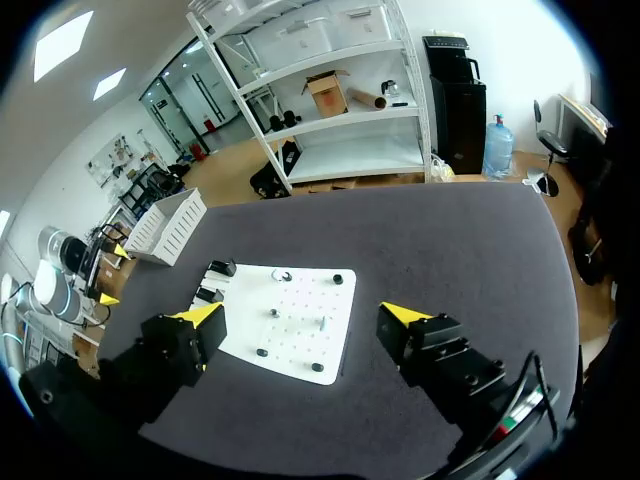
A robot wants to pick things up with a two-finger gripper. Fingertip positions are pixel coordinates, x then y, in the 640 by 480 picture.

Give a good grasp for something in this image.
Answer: [[220, 285], [243, 254]]

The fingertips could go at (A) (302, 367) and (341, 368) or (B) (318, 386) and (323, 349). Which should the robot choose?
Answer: B

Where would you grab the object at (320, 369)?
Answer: [[316, 379], [319, 355]]

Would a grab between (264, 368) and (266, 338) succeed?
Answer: Yes

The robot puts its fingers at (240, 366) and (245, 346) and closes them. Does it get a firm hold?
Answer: No

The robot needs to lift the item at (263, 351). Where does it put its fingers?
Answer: [[264, 364], [265, 342]]

